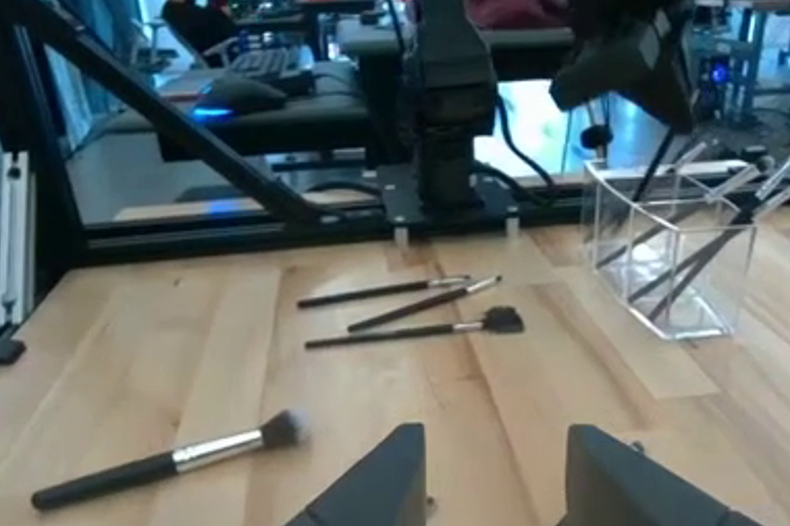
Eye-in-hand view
Do you agree or disagree: the gripper isn't to the right of the silver ferrule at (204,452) in the wrist camera image.
(1) agree (2) disagree
(2)

Were the photo reflected across its horizontal midline, where would the black handle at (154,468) end up, right or left?
(1) right (2) left
(2)

Should an alarm that triggers when the silver ferrule is right of the gripper in the camera view stay silent?
(1) no (2) yes
(2)

